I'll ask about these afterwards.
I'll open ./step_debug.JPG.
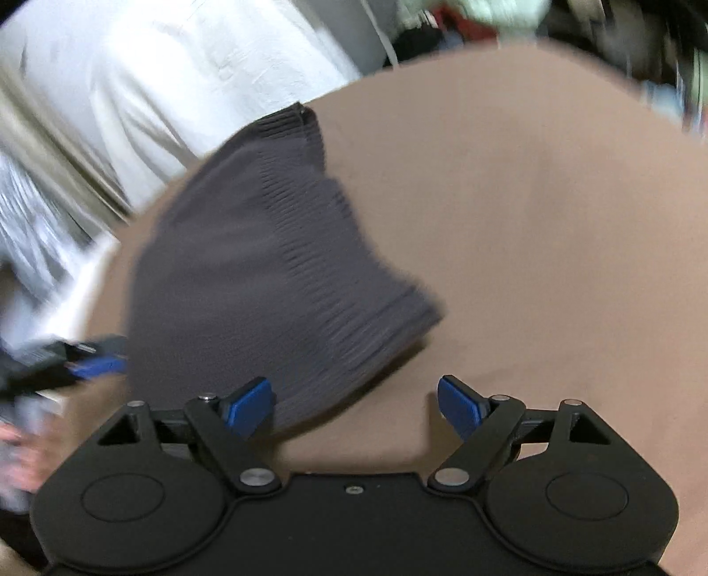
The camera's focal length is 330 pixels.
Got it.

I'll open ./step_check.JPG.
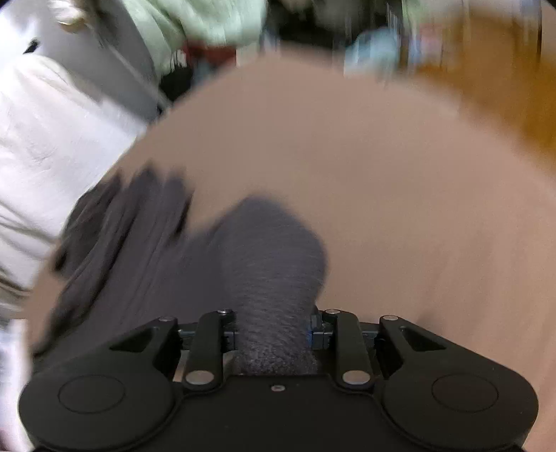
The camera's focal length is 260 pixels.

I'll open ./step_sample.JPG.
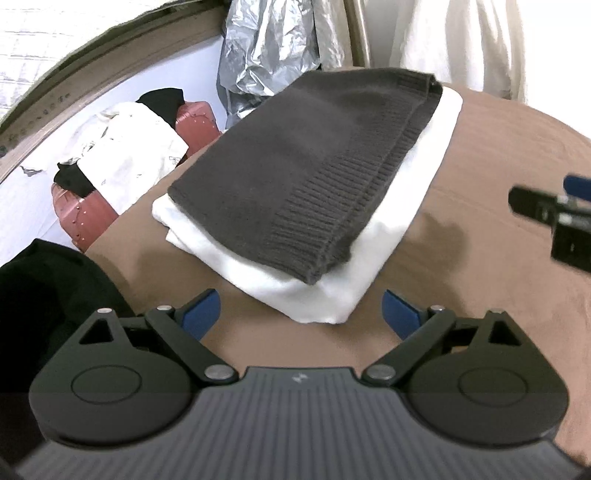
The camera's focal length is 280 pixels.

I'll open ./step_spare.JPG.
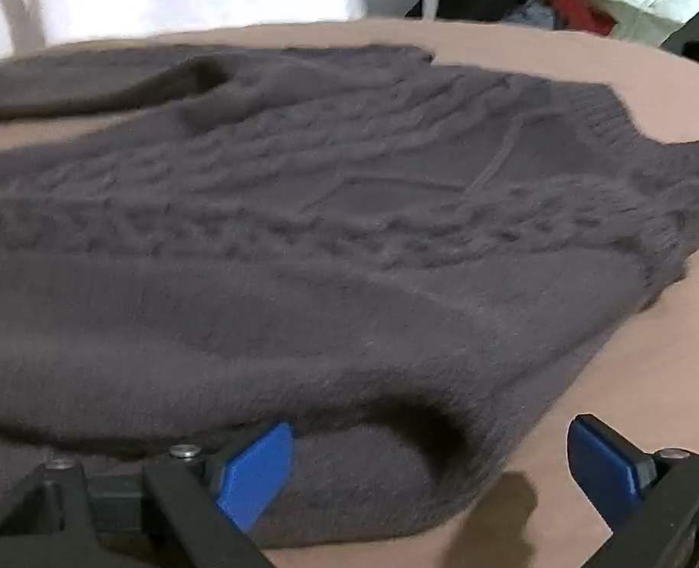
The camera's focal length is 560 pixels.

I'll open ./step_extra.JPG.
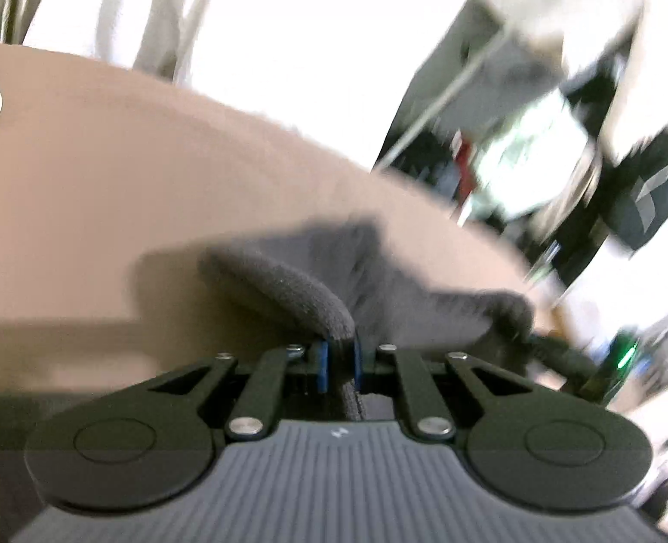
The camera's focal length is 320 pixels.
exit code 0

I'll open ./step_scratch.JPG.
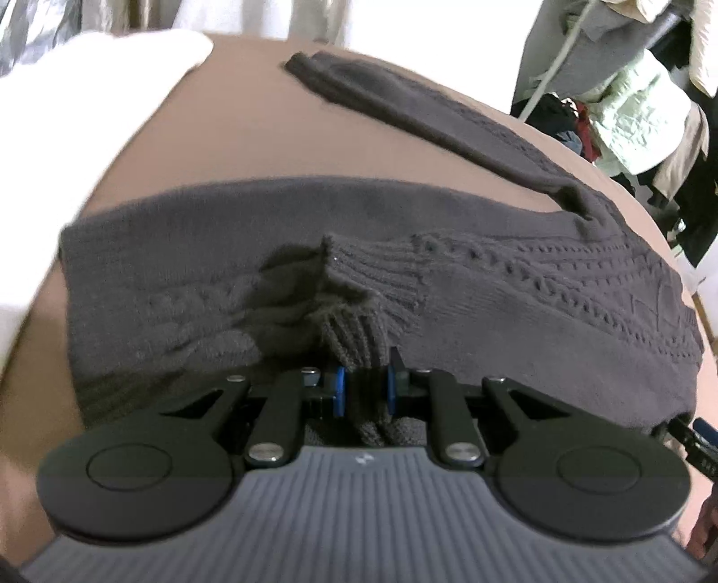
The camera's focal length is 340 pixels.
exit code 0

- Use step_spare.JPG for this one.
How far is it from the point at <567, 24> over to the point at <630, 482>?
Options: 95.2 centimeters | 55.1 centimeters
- 95.2 centimeters
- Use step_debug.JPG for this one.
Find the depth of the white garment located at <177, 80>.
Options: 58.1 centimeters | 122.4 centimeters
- 58.1 centimeters
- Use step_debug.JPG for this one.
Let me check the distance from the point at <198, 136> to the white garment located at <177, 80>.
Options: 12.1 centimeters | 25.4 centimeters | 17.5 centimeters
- 17.5 centimeters
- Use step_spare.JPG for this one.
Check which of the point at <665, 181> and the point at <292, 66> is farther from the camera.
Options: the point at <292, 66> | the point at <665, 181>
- the point at <292, 66>
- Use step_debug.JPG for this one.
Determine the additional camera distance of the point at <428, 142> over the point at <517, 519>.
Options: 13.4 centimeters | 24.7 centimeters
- 24.7 centimeters
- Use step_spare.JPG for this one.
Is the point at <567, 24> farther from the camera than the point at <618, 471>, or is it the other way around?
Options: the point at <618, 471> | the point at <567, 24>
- the point at <567, 24>
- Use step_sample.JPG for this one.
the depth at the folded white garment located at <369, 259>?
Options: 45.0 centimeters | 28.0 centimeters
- 28.0 centimeters
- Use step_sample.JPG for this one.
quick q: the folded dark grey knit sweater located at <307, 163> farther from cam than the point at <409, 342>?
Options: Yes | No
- Yes
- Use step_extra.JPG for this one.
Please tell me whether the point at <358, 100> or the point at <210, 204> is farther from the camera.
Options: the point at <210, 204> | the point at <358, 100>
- the point at <358, 100>
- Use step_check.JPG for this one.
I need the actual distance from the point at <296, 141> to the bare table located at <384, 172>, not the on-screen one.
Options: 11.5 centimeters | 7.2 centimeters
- 11.5 centimeters
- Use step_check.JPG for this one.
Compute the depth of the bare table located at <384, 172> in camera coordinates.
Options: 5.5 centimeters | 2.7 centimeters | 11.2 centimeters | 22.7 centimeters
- 22.7 centimeters
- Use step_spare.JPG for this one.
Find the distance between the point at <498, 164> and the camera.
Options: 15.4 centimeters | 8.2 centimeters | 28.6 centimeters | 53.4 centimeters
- 28.6 centimeters
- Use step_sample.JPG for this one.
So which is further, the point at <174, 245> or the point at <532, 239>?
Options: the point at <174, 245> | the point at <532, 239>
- the point at <174, 245>
